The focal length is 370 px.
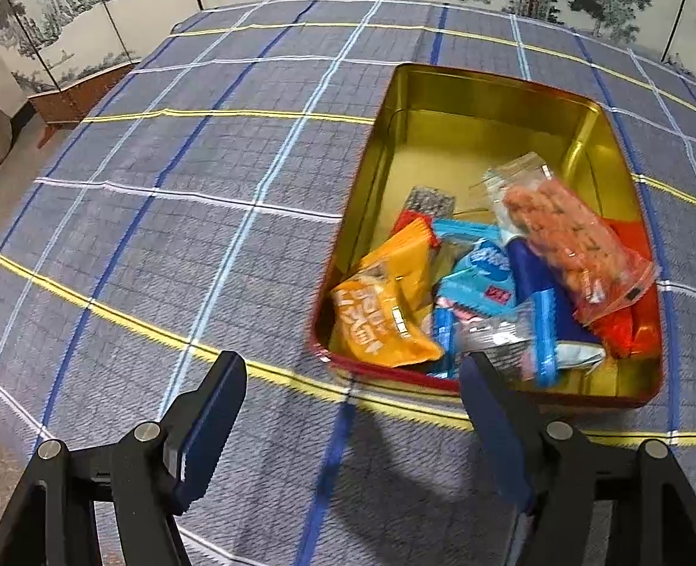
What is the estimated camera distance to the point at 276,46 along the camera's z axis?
379 millimetres

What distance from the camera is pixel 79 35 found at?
3.107ft

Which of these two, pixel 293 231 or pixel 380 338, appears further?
pixel 293 231

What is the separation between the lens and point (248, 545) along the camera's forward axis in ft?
0.495

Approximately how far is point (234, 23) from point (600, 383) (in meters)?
0.620

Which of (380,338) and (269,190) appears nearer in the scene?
(380,338)

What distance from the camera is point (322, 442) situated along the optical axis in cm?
17.7

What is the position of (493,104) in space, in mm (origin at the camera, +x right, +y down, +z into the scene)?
(120, -145, 259)

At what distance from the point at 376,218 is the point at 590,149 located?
0.196 meters

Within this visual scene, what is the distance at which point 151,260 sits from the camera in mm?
241

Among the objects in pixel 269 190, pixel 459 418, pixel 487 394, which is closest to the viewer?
pixel 487 394

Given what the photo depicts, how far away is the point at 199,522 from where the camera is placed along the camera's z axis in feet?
0.517

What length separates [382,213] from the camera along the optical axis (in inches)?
9.40

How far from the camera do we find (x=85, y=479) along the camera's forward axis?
0.061 m

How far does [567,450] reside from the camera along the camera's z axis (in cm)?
6.6

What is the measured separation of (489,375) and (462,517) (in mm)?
108

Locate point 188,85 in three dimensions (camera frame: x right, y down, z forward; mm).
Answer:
(-189, -230, 359)

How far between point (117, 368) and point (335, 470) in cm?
15.3

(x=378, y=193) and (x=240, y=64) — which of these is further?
(x=240, y=64)

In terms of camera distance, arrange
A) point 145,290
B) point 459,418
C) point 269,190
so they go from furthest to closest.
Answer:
point 269,190 > point 145,290 > point 459,418

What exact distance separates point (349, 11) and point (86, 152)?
39.9cm

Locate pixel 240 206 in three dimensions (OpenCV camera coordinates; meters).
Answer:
(-0.078, -0.055, 0.256)

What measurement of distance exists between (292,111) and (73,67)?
1618 millimetres
